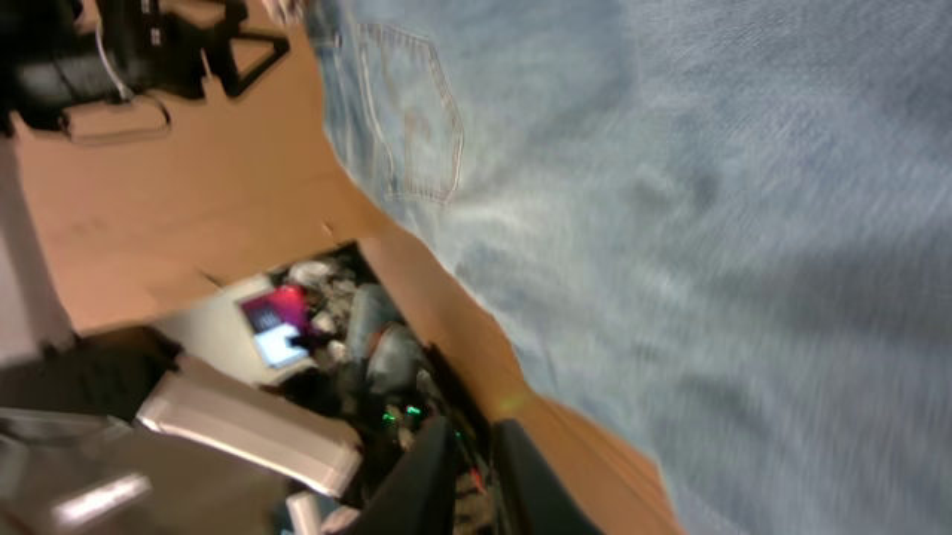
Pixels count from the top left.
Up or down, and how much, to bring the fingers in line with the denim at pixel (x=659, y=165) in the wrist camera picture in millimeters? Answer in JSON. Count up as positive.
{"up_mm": 32}
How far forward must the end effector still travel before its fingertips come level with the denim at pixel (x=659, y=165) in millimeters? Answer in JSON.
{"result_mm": 100}
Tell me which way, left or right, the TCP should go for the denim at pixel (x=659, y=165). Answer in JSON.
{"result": "right"}
